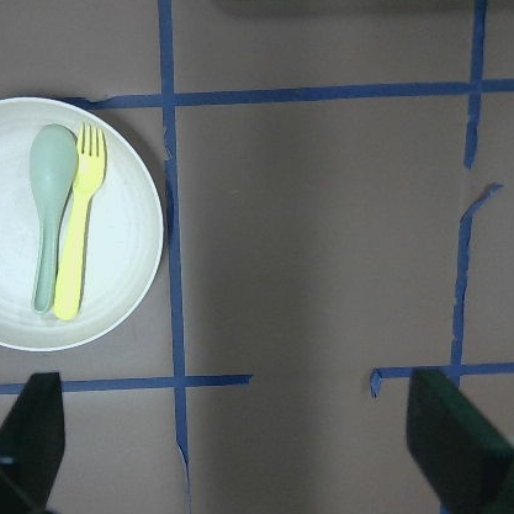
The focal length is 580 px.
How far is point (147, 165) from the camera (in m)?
0.463
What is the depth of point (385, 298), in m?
0.485
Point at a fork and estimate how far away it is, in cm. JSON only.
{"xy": [90, 143], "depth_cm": 43.9}
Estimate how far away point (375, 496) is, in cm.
52.7
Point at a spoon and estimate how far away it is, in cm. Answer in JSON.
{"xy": [52, 154], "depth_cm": 44.1}
